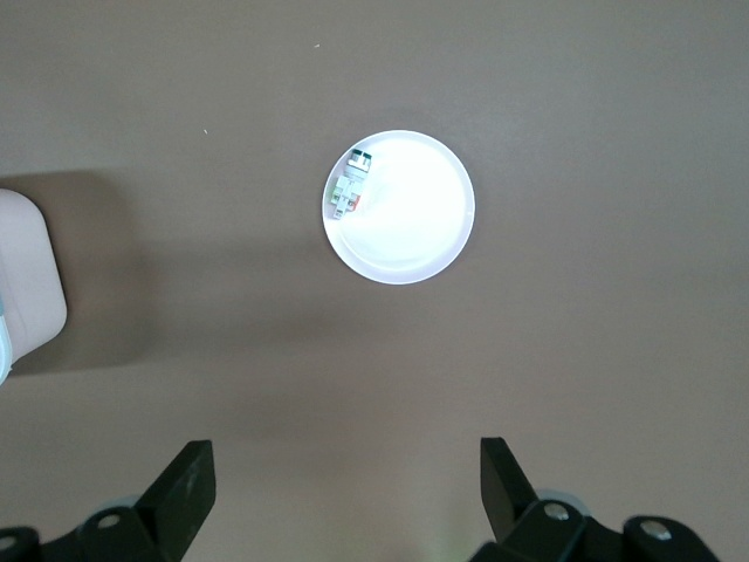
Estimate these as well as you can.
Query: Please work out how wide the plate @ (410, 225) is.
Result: 18.5cm
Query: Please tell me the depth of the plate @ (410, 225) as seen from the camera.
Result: 56.7cm
